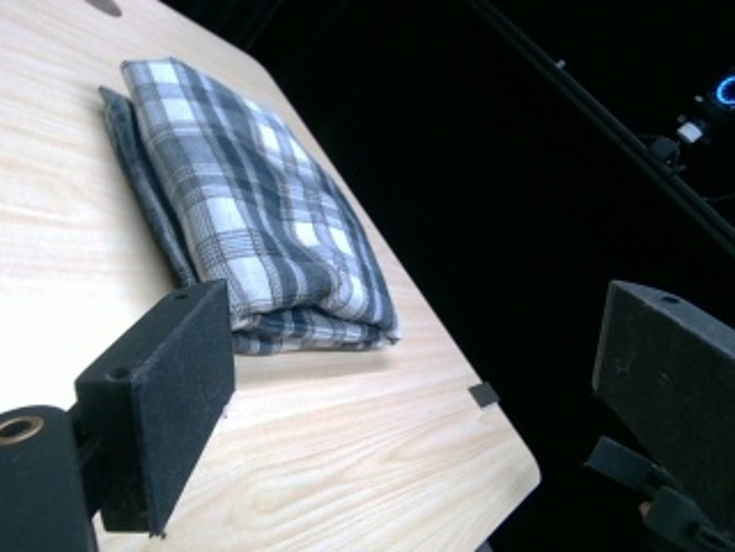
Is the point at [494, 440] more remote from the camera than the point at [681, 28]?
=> no
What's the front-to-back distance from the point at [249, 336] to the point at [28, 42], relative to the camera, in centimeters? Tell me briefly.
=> 6.1 centimetres behind.
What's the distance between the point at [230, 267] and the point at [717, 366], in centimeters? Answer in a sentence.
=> My estimate is 19.9 centimetres.
